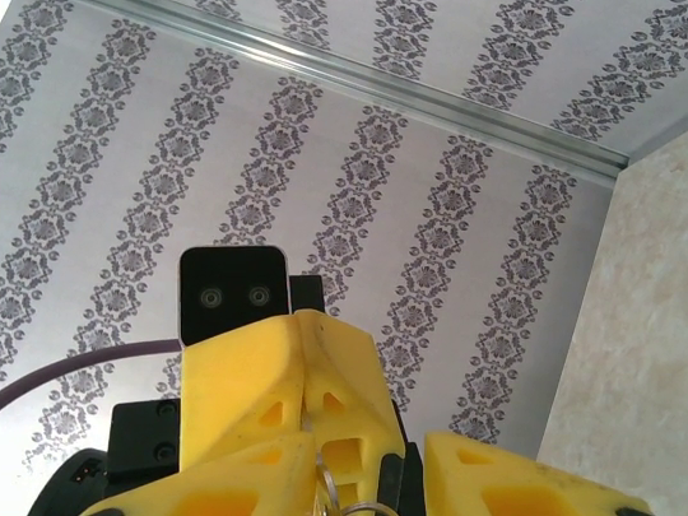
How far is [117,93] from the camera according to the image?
770 millimetres

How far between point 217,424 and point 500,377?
2.153ft

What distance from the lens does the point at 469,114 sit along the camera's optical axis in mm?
731

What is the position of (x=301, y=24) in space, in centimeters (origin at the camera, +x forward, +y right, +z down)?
(69.4, -5.8, -32.0)

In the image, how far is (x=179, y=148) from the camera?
755 millimetres

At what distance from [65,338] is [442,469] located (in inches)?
30.23

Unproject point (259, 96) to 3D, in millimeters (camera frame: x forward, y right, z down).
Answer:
(764, -127, -244)

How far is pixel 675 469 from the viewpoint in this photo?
0.368 meters

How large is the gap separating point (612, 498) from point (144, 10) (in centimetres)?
88.3

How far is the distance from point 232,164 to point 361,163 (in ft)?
0.623

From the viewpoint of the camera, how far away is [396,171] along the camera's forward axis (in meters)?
0.744

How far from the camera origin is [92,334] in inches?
28.31

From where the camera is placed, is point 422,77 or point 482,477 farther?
point 422,77

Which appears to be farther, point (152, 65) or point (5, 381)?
point (152, 65)

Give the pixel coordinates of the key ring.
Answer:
[331, 497]

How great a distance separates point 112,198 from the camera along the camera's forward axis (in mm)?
746

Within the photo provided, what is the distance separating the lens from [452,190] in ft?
2.421

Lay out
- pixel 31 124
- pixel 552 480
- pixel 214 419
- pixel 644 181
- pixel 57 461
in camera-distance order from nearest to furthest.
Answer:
pixel 552 480 → pixel 214 419 → pixel 644 181 → pixel 57 461 → pixel 31 124
